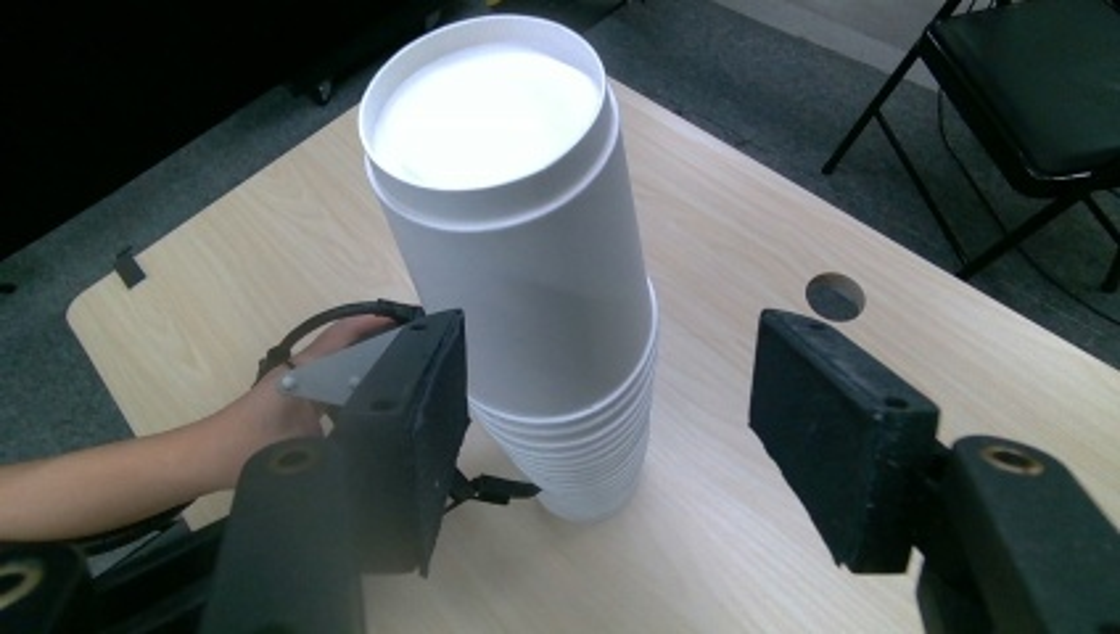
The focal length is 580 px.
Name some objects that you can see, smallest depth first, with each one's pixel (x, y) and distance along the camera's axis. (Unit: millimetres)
- white paper cup: [495, 157], 139 mm
- black folding chair: [1036, 83], 906 mm

